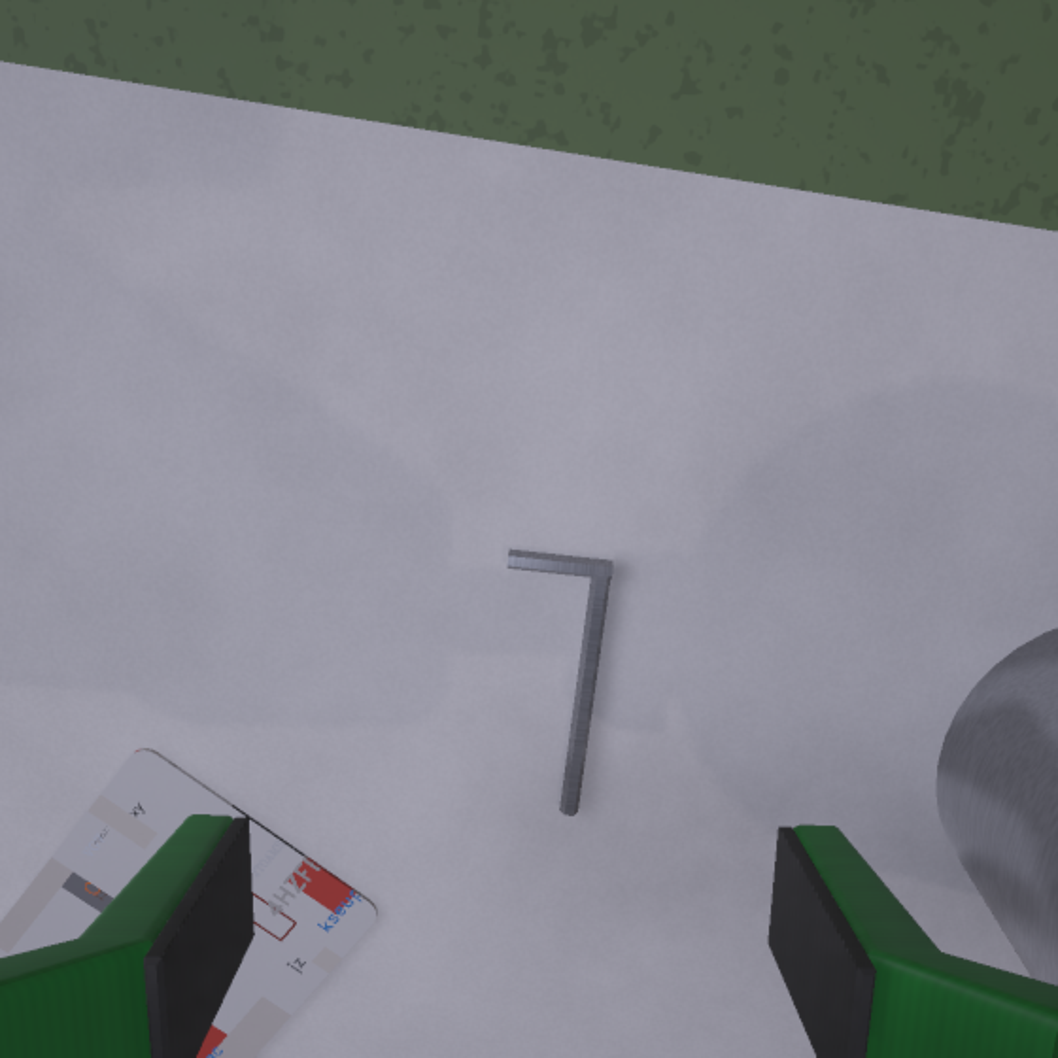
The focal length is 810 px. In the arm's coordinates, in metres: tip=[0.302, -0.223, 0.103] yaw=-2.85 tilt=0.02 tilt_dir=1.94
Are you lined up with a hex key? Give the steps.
Hex key: pixel (588, 654)
Going straight down, the gripper lands at: (516, 734)
Gap right in the image ≈ 0.012 m
Gap up in the image ≈ 0.017 m
Image right, in the arm's axes = (cos(yaw), sin(yaw)) = (cos(-2.85), sin(-2.85)) = (-0.958, -0.287)
Image up, in the arm's axes = (-sin(yaw), cos(yaw)) = (0.287, -0.958)
Move = gap right * image right + gap up * image up = 0.012 * (-0.958, -0.287) + 0.017 * (0.287, -0.958) = (-0.007, -0.020) m
Target = tip + move = (0.302, -0.223) + (-0.007, -0.020) = (0.295, -0.243) m
Distance to move = sqrt((-0.007)^2 + (-0.020)^2) = 0.021 m
Lined up (within 0.02 m)? 0.021 >= 0.02, so no
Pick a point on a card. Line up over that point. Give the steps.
Card: pixel (286, 898)
Going straight down, the gripper lands at: (516, 734)
Gap right in the image ≈ -0.042 m
Gap up in the image ≈ -0.033 m
Image right, in the arm's axes = (cos(yaw), sin(yaw)) = (cos(-2.85), sin(-2.85)) = (-0.958, -0.287)
Image up, in the arm's axes = (-sin(yaw), cos(yaw)) = (0.287, -0.958)
Move = gap right * image right + gap up * image up = -0.042 * (-0.958, -0.287) + (-0.033) * (0.287, -0.958) = (0.031, 0.044) m
Target = tip + move = (0.302, -0.223) + (0.031, 0.044) = (0.333, -0.179) m
Distance to move = sqrt(0.031^2 + 0.044^2) = 0.054 m
Lined up before the move (within 0.02 m)? 0.054 >= 0.02, so no
